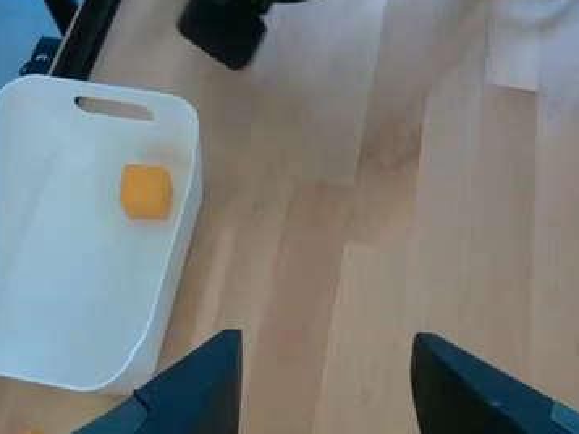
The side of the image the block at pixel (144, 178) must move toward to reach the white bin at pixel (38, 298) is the left.
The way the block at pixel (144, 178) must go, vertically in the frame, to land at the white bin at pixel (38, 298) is down.
